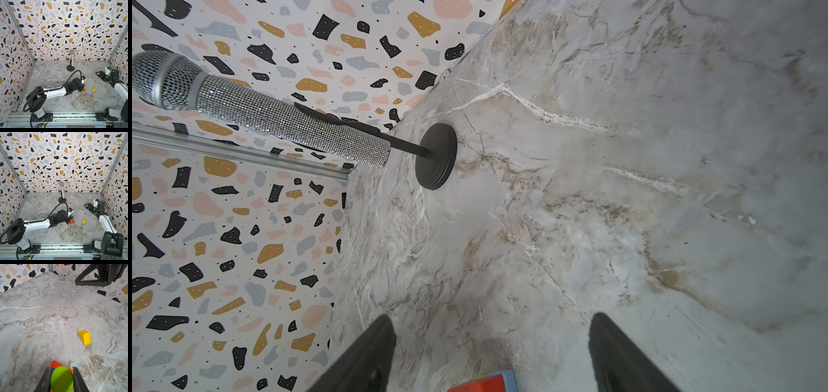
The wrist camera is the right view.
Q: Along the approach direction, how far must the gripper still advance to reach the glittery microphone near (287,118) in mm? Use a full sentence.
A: The remaining forward travel before the fingers are even with the glittery microphone near (287,118) is 230mm.
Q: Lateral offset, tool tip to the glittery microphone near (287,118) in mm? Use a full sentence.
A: Relative to the jaws, the side-to-side position of the glittery microphone near (287,118) is 227mm to the left.
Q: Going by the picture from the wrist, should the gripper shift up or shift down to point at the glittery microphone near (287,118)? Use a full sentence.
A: Judging by the wrist camera, the tool tip reaches alignment with the glittery microphone near (287,118) by moving up.
